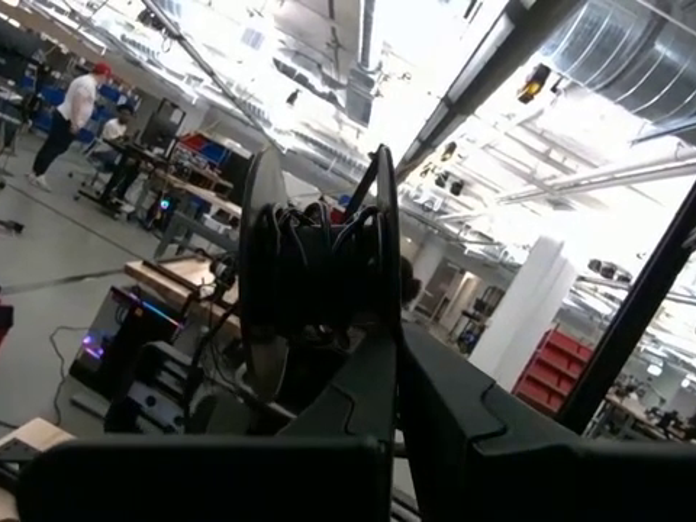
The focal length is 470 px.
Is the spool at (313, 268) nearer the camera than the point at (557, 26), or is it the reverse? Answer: The spool at (313, 268).
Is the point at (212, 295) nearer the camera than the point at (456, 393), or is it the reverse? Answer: The point at (456, 393).
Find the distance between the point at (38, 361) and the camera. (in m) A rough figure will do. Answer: ~2.4 metres.
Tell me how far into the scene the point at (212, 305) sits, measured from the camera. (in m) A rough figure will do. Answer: ~2.2 metres.
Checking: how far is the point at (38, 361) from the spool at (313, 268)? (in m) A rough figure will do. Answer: ~2.8 metres.
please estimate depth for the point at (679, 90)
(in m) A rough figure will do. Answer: ~2.3 metres.
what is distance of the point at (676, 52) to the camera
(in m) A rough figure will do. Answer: ~2.2 metres.
